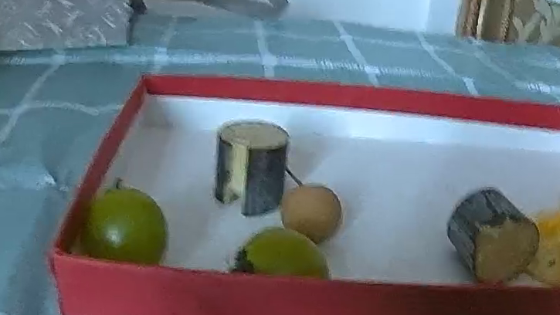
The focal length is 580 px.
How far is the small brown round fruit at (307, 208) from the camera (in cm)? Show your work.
Physical size ≈ 2.8 cm
Endpoints: (283, 195), (340, 225)
Size in pixels = √((340 - 283)² + (225 - 195)²) = 64 px
Distance from the camera = focal length × physical size / size in pixels = 580 × 2.8 / 64 = 25.4 cm
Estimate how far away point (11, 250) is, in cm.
23.5
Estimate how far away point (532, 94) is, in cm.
51.0
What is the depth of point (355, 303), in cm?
20.1
